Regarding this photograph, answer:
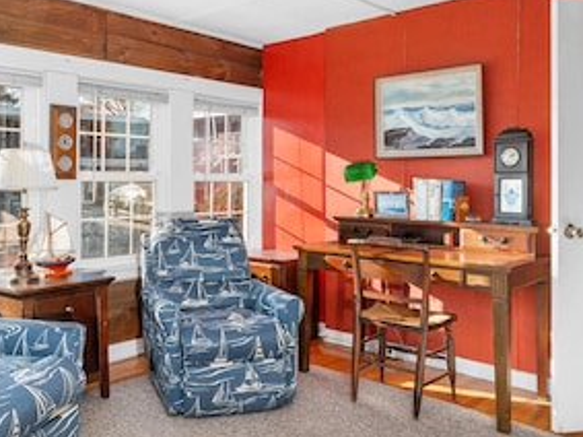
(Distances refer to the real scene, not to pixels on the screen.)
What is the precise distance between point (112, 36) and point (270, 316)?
7.07 feet

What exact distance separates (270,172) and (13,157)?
245 cm

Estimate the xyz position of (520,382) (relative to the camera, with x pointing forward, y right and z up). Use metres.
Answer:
(4.03, 1.34, -0.98)

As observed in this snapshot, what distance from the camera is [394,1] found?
417cm

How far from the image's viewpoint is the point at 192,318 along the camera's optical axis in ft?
11.3

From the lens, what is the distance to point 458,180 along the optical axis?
13.8ft

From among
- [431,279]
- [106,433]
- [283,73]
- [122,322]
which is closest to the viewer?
[106,433]

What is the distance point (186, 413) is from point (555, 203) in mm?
2100

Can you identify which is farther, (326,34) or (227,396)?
(326,34)

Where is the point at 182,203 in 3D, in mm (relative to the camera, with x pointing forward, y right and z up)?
(4590, -845, 119)

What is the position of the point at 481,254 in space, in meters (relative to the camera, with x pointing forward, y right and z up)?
(3.70, 1.03, -0.20)

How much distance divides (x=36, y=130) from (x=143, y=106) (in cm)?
97

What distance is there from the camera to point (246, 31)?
4784 mm

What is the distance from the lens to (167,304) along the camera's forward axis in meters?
3.32

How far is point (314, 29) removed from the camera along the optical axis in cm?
478

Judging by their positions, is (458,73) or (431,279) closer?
(431,279)

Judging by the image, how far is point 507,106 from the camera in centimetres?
402

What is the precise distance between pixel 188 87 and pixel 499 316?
2641mm

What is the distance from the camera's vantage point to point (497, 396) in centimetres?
322

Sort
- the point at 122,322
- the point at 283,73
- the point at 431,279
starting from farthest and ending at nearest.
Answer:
1. the point at 283,73
2. the point at 122,322
3. the point at 431,279

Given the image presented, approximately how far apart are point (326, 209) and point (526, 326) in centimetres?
159

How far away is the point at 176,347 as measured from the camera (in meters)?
3.15

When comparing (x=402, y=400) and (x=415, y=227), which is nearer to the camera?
(x=402, y=400)
